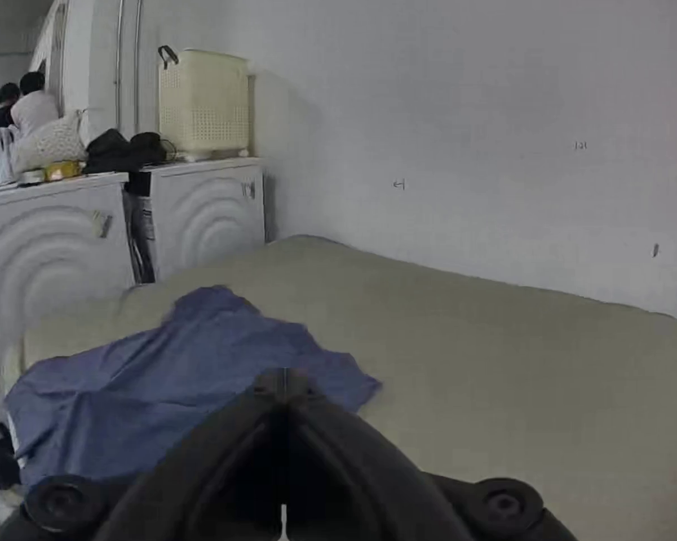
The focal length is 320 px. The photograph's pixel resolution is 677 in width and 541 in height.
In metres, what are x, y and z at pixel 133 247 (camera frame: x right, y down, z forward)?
(-0.694, -0.063, 0.937)

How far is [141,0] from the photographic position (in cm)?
118.7

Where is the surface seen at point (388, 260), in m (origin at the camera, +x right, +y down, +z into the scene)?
(0.178, -0.032, 1.146)

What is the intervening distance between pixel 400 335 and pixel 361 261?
47.4cm

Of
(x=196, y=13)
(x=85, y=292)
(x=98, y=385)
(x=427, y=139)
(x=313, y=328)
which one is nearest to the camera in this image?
(x=98, y=385)

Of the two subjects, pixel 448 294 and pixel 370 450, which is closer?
pixel 370 450

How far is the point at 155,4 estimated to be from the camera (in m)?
1.273

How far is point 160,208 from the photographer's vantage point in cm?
94.3

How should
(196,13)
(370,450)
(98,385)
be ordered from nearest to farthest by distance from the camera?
(370,450), (98,385), (196,13)

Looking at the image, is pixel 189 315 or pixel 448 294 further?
pixel 448 294

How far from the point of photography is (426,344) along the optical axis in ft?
2.149

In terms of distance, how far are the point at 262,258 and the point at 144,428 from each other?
777 mm

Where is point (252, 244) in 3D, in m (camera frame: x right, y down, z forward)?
(-0.382, -0.115, 1.384)

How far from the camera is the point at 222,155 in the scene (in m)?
1.296

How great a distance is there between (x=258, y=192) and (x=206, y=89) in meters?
0.514

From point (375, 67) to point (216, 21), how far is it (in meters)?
1.084

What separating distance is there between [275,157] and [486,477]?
4.744ft

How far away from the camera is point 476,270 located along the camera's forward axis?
43.23 inches

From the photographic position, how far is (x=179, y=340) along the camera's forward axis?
23.95 inches

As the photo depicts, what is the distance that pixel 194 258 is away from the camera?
111.8 centimetres

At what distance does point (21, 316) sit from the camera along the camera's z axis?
0.595 m

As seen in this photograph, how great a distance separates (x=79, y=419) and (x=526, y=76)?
1383mm

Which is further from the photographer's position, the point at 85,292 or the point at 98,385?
the point at 85,292
